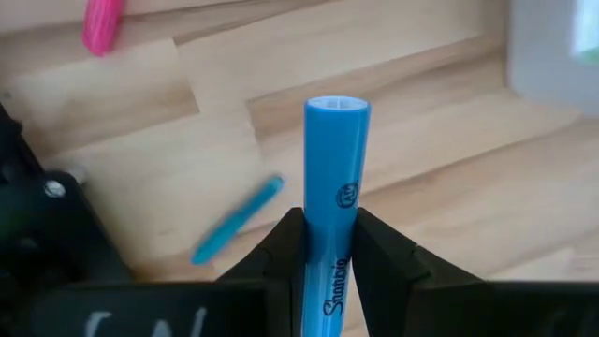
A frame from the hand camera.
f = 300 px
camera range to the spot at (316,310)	10.3 cm
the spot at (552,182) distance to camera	28.3 cm
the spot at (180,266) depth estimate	23.2 cm
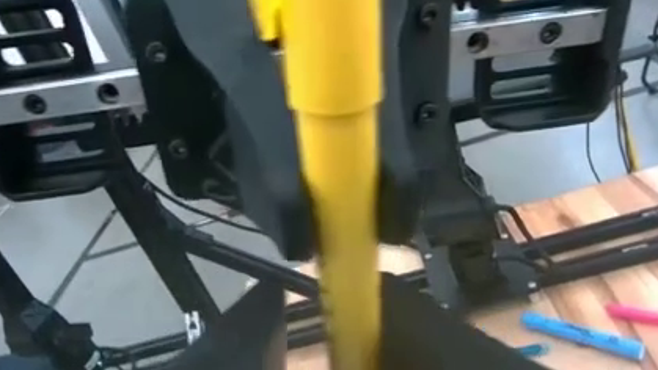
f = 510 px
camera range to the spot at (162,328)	236.1 cm
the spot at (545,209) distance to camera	79.0 cm
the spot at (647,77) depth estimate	295.1 cm
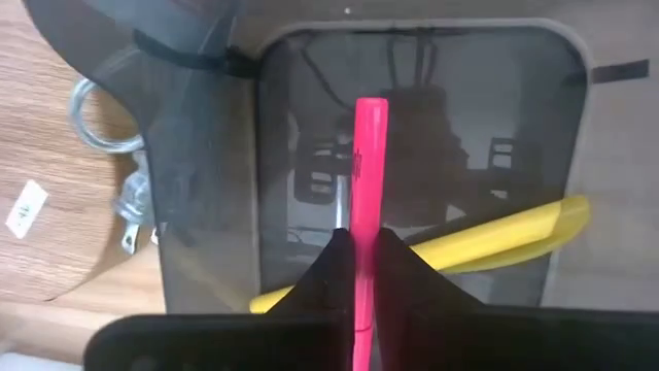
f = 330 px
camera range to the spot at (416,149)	13.0 cm
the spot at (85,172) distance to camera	12.9 cm
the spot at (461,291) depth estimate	6.7 cm
